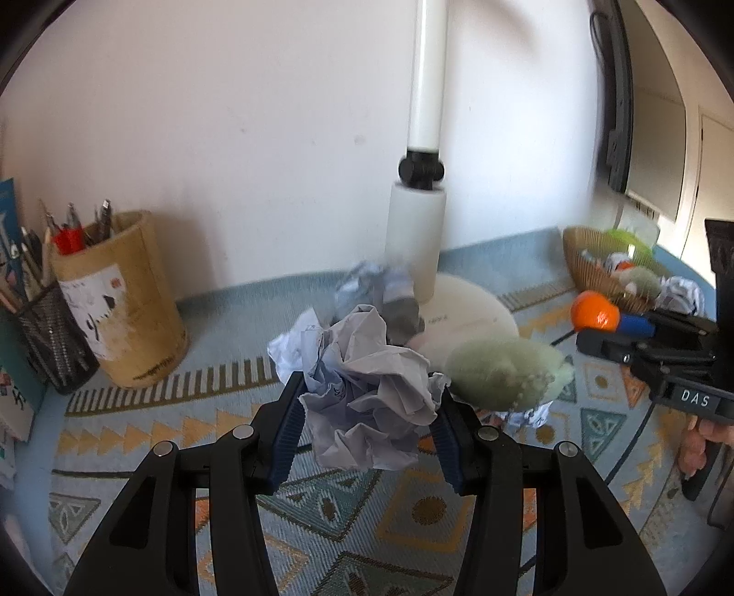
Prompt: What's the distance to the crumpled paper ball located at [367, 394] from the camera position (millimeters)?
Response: Approx. 92 mm

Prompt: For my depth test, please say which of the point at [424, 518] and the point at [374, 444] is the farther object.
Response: The point at [424, 518]

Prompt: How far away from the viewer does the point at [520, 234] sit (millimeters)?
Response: Approx. 373 mm

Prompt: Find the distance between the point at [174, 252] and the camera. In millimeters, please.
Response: Approx. 219 mm

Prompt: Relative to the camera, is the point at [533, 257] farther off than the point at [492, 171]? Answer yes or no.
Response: Yes

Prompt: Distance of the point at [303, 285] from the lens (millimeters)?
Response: Approx. 286 mm

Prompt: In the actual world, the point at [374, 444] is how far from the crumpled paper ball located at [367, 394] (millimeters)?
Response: Approx. 21 mm

